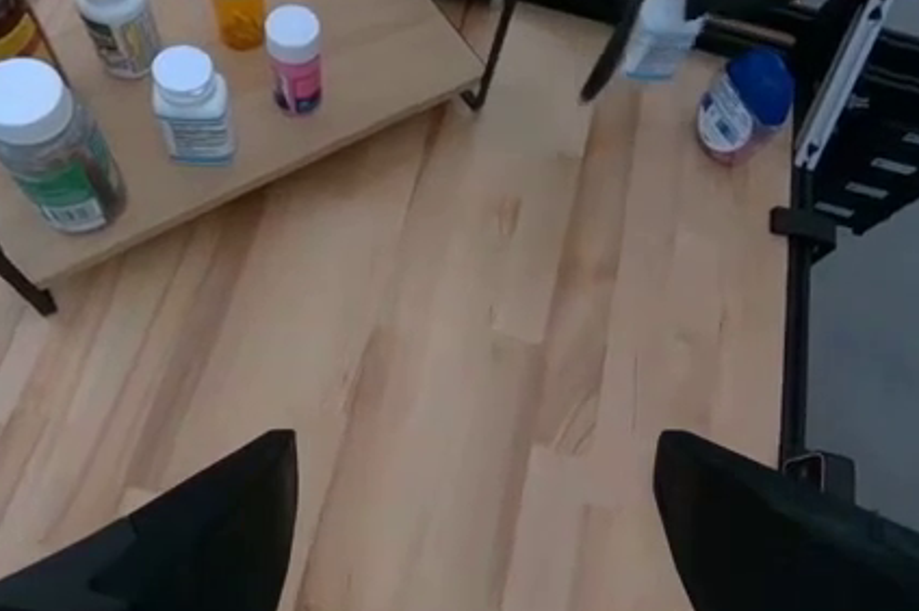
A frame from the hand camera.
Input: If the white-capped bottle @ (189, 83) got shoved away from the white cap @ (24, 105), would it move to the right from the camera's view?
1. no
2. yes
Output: 2
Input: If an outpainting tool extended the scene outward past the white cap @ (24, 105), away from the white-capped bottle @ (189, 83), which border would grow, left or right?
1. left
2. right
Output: 1
